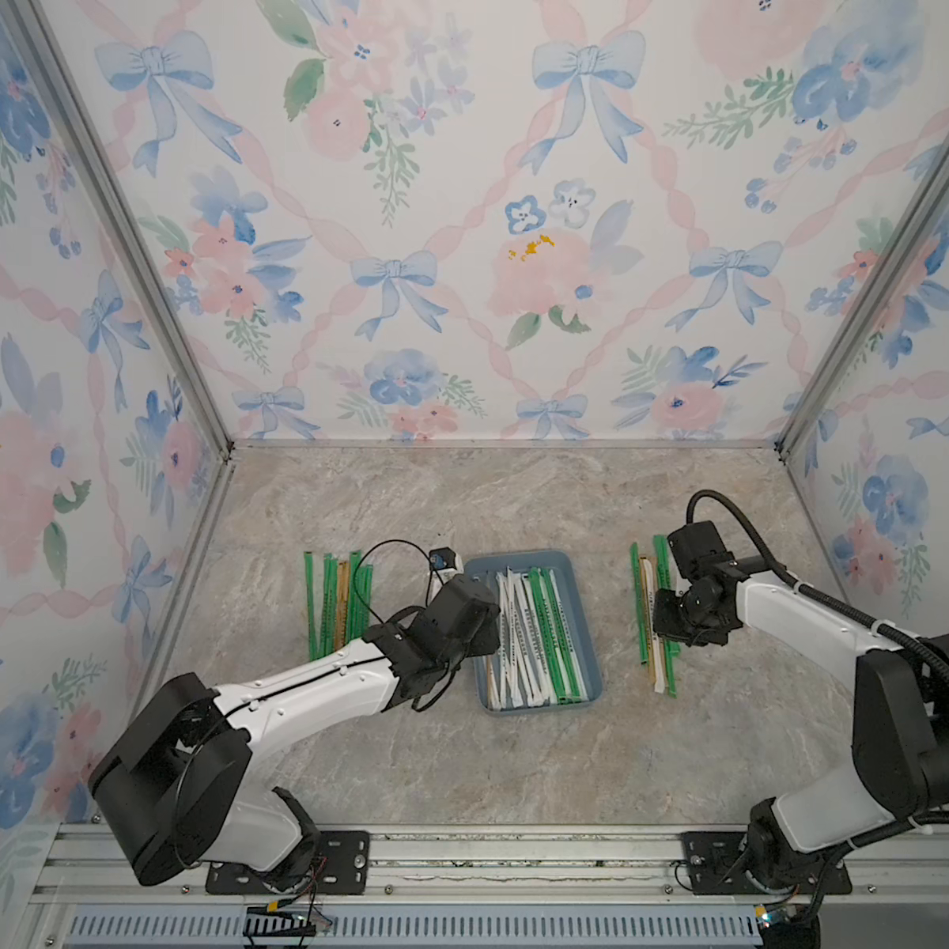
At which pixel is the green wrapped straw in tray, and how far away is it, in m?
(542, 590), 1.005 m
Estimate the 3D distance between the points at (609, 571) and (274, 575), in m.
0.592
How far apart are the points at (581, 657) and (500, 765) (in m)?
0.209
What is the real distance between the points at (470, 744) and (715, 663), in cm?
41.0
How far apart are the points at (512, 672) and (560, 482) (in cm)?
42.0
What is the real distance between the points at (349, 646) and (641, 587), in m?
0.594
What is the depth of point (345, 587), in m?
1.016
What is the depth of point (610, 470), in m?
1.198
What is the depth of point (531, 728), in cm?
87.4
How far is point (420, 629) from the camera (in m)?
0.671
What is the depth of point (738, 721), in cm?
87.9
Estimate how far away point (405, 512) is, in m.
1.130
